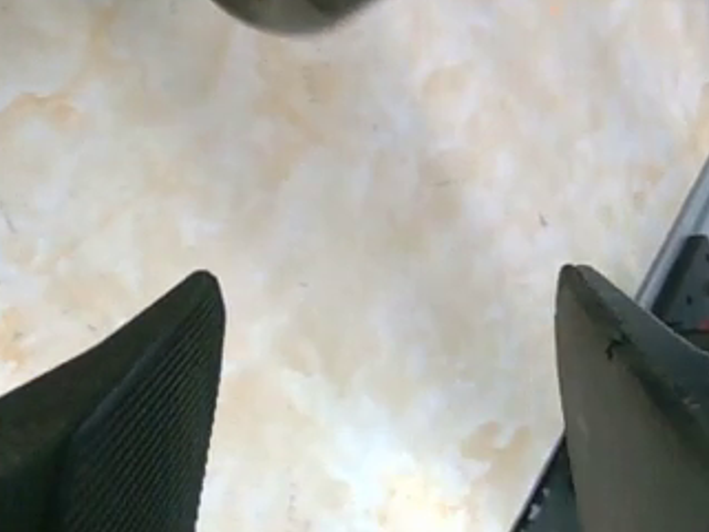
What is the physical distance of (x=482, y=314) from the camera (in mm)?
400

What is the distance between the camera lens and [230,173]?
0.978 ft

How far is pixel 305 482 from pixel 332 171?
4.10 inches

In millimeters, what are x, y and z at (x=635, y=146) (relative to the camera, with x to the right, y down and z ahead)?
(154, -66, 516)

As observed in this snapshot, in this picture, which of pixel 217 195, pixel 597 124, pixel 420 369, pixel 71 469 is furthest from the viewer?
pixel 597 124

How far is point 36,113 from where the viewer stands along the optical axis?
9.77 inches

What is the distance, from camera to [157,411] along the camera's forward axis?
11.7 centimetres

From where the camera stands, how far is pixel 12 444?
83 mm

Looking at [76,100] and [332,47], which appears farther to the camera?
[332,47]

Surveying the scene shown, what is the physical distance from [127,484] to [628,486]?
0.056 meters

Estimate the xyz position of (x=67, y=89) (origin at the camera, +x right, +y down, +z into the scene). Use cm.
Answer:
(-7.7, -4.8, 25.5)

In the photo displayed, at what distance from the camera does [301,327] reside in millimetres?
320

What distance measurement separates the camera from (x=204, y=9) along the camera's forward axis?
0.291 metres

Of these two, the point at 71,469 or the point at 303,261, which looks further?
the point at 303,261

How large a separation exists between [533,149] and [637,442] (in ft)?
1.113

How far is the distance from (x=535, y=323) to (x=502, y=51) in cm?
12.3

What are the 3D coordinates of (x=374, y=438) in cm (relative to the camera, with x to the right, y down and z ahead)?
(0.7, 6.0, 34.6)

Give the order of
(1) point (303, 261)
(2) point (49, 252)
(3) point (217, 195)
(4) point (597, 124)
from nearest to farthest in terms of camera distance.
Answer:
(2) point (49, 252) → (3) point (217, 195) → (1) point (303, 261) → (4) point (597, 124)

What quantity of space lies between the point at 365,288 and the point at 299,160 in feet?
0.180

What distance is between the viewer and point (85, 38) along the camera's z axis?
0.259 m

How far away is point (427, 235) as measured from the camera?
373mm

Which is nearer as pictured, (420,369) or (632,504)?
(632,504)

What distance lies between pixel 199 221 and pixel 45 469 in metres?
0.211
